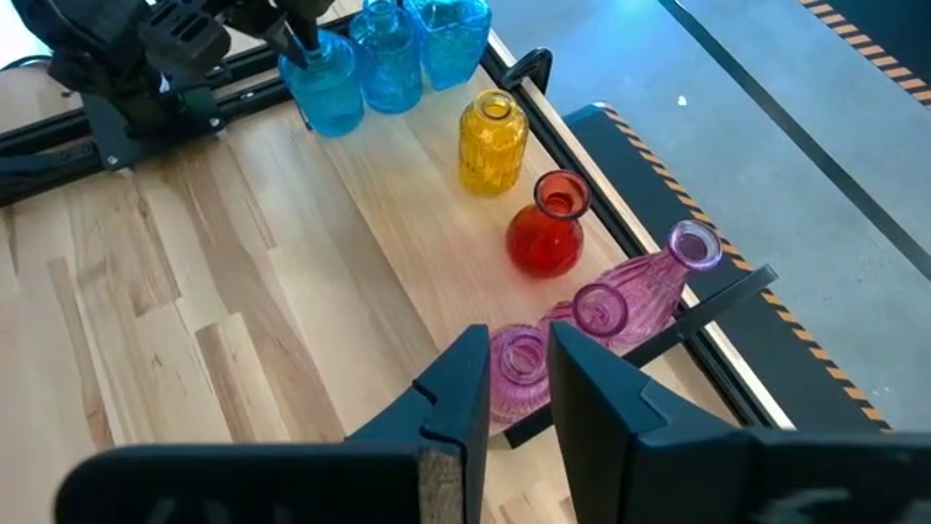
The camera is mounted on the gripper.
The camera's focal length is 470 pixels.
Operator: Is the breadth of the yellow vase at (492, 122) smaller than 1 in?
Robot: nope
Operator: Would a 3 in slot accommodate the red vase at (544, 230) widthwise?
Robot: yep
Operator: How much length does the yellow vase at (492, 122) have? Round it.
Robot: 4 in
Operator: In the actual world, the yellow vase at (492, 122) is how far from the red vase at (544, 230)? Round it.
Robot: 4 in
